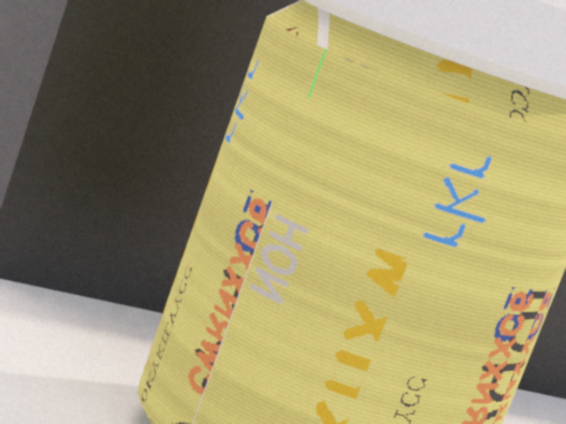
What is the distance between the camera and point (49, 16)?
A. 168 mm B. 316 mm C. 594 mm D. 1116 mm
Answer: B
What is the distance between the camera and point (227, 307)?
A. 559 mm B. 242 mm C. 368 mm D. 159 mm
Answer: B
What is the distance between the camera and point (290, 234)?
A. 235 mm B. 411 mm C. 722 mm
Answer: A
